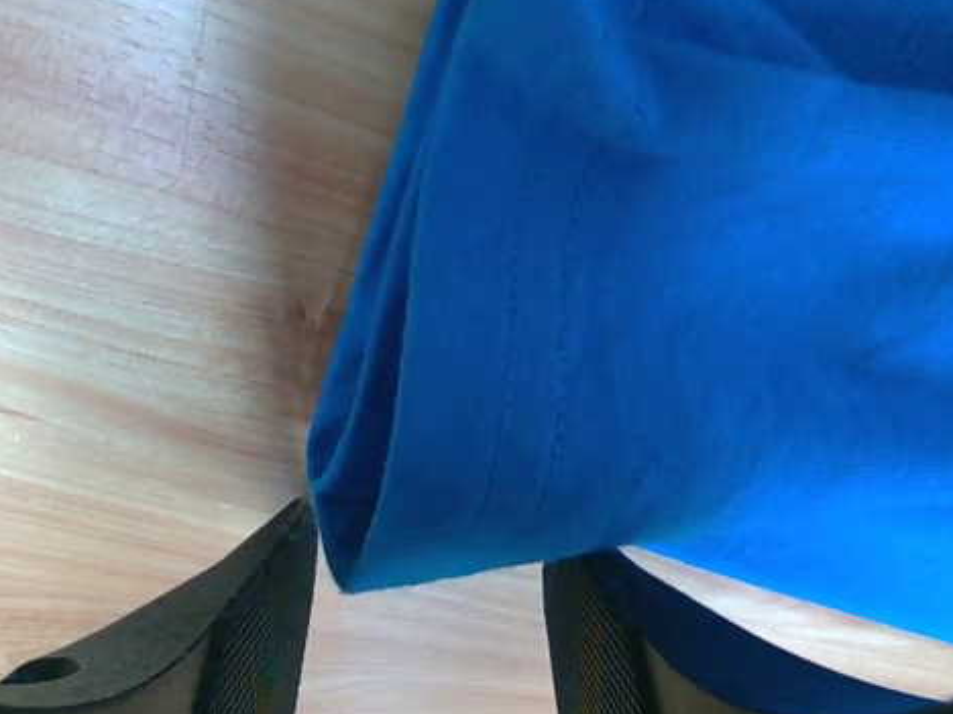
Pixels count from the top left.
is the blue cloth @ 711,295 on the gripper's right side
Yes
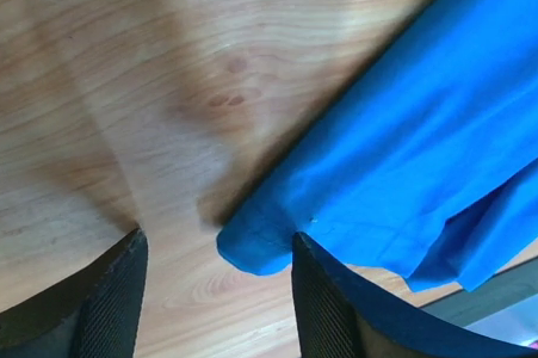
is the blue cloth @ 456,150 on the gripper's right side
Yes
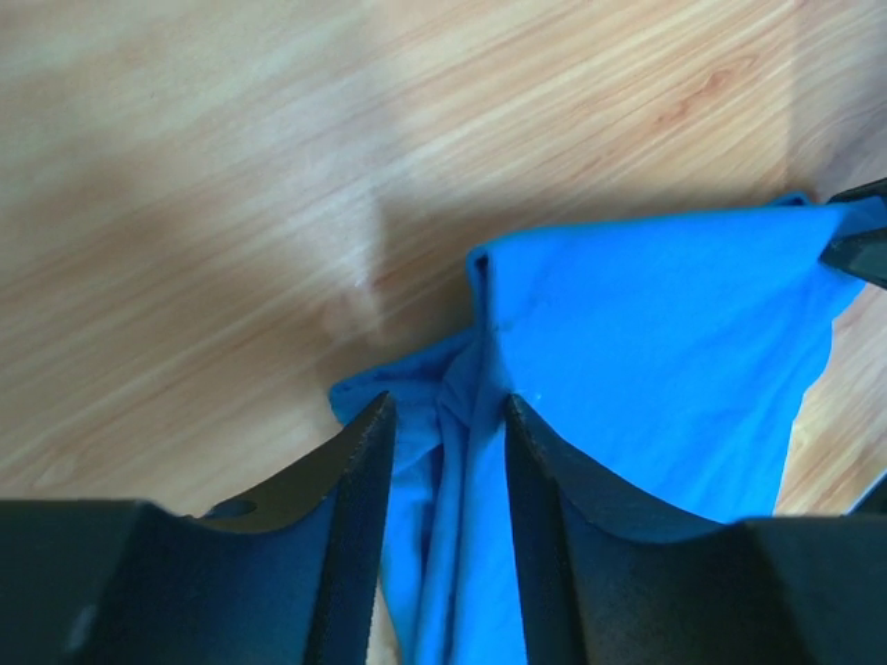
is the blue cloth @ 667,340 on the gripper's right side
Yes
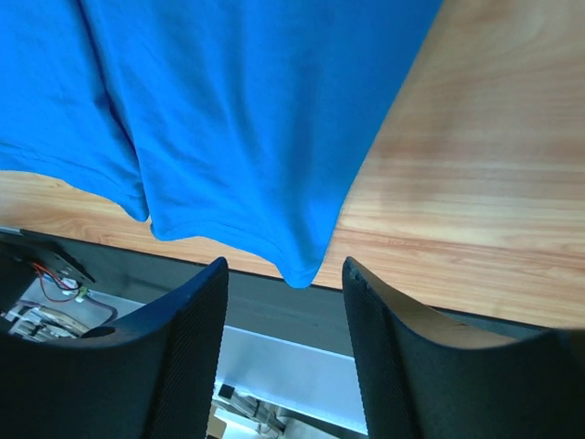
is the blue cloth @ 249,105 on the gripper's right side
No
